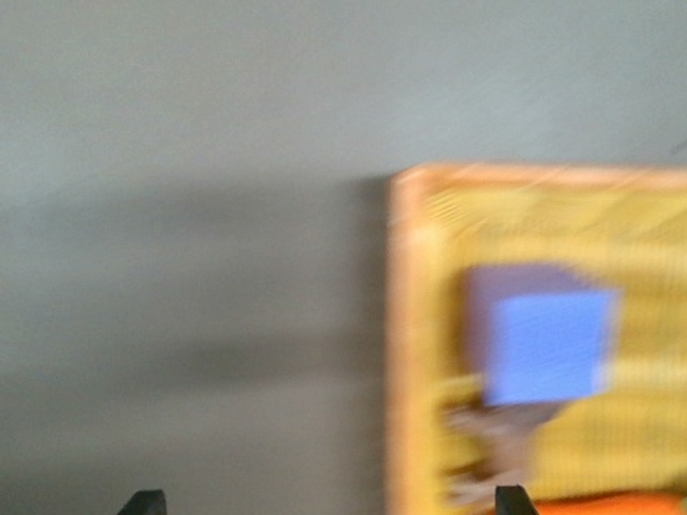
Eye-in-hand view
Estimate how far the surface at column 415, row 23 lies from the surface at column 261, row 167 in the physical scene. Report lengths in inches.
That's roughly 4.9 in.
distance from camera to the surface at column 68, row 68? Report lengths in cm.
34.1 cm or so.
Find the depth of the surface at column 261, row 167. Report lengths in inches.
I'd estimate 13.6 in.
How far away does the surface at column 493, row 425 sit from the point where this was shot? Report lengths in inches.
13.1 in.
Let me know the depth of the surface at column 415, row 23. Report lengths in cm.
Maybe 33.3 cm.
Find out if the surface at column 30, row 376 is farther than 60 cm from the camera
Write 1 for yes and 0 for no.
0
